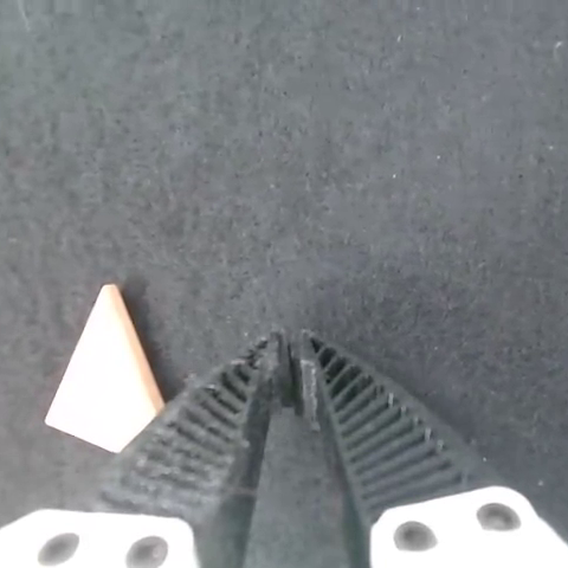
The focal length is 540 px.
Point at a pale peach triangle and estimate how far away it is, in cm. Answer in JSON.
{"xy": [102, 374], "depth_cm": 13.0}
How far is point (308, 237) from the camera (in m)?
0.133
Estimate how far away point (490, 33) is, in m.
0.132
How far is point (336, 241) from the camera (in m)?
0.133
